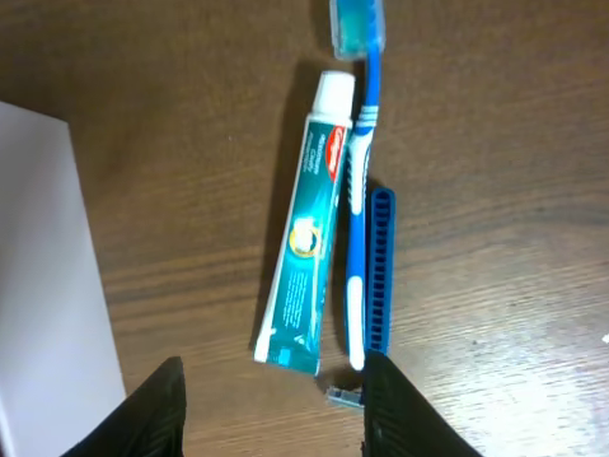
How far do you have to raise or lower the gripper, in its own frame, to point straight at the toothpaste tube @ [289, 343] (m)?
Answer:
Move the gripper 0.069 m down.
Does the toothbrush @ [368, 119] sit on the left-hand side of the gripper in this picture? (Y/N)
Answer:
N.
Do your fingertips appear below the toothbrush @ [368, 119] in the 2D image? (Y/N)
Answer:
Y.
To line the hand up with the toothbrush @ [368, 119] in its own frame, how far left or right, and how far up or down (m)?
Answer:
It's 0.051 m right and 0.037 m up in the gripper's frame.
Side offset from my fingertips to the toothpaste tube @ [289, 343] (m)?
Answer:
0.015 m right or so.
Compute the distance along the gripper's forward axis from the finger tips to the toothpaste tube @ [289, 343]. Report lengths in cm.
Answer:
Around 9.5 cm forward.
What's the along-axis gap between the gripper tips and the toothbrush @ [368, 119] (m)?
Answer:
Around 0.129 m forward.
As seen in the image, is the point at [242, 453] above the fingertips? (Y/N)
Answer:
N.
